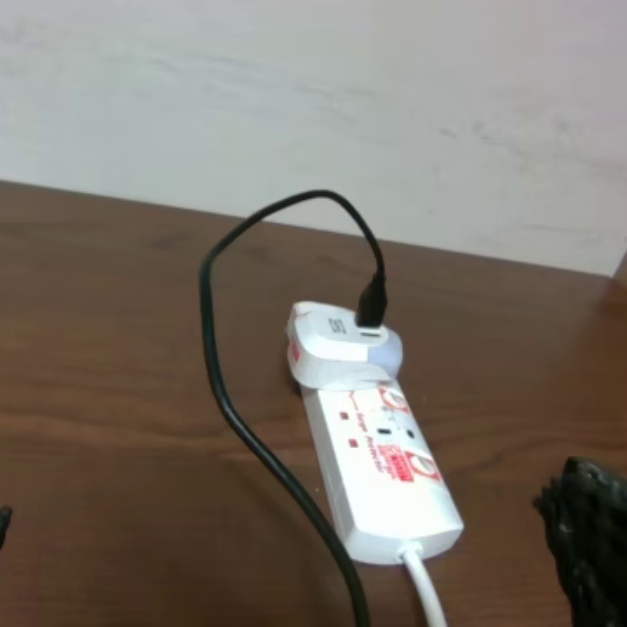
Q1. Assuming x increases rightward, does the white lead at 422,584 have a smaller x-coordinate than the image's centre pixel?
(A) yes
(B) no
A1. B

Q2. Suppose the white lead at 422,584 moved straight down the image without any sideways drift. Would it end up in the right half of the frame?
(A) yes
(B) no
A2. A

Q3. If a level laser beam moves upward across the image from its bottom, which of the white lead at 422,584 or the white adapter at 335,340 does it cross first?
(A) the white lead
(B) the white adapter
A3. A

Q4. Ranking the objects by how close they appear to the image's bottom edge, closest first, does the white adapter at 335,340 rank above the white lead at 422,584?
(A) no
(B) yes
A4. A

